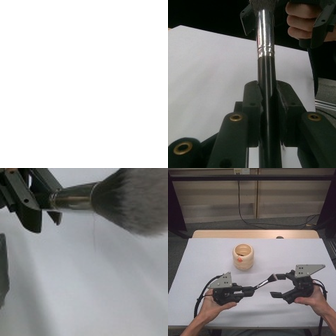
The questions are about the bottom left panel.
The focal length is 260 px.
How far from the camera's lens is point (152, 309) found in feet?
0.847

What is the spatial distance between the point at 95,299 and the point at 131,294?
3.7cm

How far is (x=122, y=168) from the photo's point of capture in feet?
0.253

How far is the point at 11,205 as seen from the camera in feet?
0.538

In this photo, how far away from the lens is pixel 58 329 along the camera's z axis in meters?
0.254

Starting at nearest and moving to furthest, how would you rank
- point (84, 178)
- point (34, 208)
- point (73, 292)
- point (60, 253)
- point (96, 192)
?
point (96, 192)
point (34, 208)
point (73, 292)
point (60, 253)
point (84, 178)

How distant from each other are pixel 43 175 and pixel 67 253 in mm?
160

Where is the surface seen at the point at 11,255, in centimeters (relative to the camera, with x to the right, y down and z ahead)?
(-9.3, 0.3, 33.5)

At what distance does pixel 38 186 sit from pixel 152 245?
18.6cm

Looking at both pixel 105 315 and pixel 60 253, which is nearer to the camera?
pixel 105 315

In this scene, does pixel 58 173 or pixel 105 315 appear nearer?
pixel 105 315

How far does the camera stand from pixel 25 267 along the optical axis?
31.6 centimetres

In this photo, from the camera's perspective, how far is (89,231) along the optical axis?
1.148 feet

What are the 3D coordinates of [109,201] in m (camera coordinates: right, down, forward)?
(0.008, -0.016, 0.082)

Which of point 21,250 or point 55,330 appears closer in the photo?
point 55,330

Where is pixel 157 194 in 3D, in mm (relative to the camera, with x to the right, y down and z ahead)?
(21, -16, 73)

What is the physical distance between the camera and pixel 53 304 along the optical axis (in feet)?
0.900

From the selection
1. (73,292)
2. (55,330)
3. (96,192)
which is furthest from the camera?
(73,292)

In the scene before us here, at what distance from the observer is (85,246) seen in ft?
1.082

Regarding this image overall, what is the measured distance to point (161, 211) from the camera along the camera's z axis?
0.074m

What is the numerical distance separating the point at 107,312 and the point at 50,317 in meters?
0.056

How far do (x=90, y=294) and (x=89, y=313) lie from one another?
23mm

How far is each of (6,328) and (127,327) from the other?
11.8 centimetres
